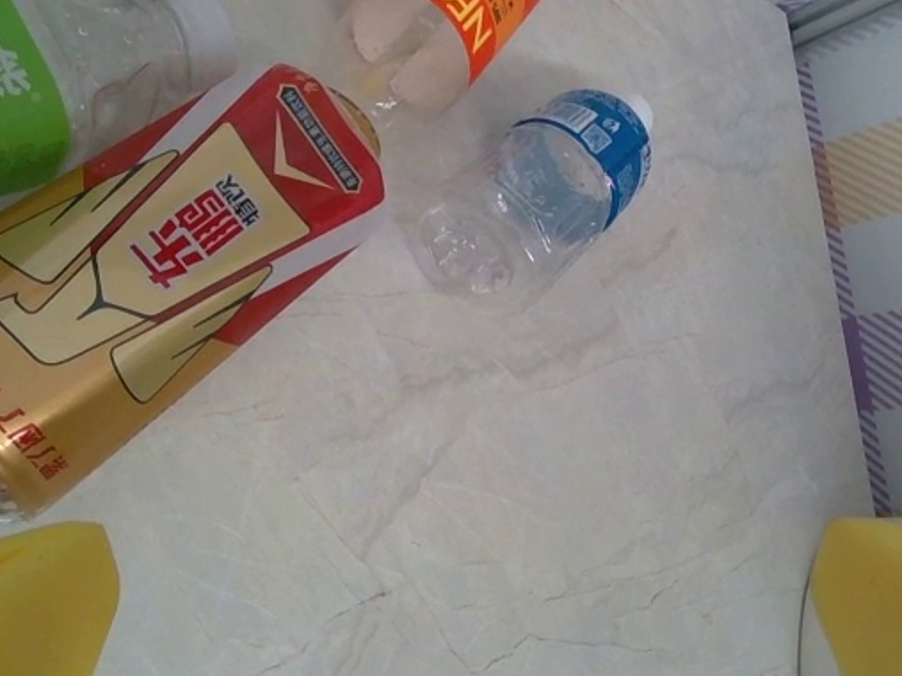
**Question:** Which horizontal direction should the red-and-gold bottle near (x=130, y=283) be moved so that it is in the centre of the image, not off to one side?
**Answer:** right

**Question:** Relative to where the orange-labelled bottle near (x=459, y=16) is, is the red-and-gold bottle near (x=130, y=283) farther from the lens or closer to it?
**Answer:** closer

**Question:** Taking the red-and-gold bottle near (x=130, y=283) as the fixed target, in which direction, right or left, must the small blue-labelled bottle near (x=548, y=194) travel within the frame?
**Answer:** left

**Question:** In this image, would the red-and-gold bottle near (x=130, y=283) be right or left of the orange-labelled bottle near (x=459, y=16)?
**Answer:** left

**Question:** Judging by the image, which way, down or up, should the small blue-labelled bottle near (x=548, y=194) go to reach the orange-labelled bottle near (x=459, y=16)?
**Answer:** up

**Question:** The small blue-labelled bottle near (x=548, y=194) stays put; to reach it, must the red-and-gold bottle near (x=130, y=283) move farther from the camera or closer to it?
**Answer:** farther

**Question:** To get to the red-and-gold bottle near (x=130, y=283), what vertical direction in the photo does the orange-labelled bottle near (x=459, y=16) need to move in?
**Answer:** down

